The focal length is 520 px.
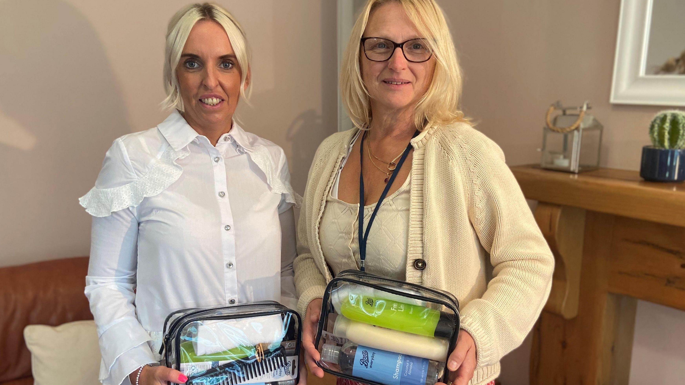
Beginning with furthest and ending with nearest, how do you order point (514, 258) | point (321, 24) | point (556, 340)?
1. point (321, 24)
2. point (556, 340)
3. point (514, 258)

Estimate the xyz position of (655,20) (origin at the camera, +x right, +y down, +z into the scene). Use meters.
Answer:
(0.92, -0.51, 1.55)

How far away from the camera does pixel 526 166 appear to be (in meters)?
1.76

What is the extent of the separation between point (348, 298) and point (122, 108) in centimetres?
154

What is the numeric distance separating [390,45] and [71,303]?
1531 mm

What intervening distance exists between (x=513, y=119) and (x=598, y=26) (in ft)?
1.39

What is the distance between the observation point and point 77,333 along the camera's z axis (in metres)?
1.83

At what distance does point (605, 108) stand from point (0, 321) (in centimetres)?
216

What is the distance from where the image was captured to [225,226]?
3.88ft

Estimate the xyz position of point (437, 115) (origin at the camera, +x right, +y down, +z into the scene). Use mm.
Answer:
(215, -174, 1177)

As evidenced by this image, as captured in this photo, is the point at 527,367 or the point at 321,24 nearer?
the point at 527,367

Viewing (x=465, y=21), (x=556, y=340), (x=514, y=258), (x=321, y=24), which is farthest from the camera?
(x=321, y=24)

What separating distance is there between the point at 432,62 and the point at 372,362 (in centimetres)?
65

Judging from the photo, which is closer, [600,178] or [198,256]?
[198,256]

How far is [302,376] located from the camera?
1040 millimetres

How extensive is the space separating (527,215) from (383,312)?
392mm

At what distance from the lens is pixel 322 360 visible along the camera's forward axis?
956mm

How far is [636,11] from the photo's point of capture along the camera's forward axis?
158cm

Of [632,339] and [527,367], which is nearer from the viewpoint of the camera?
[632,339]

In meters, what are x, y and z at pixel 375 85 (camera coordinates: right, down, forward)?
(0.07, -0.24, 1.17)

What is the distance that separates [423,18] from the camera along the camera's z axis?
1115 mm

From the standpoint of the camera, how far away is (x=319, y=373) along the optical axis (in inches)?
38.3

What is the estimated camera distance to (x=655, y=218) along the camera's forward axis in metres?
1.32
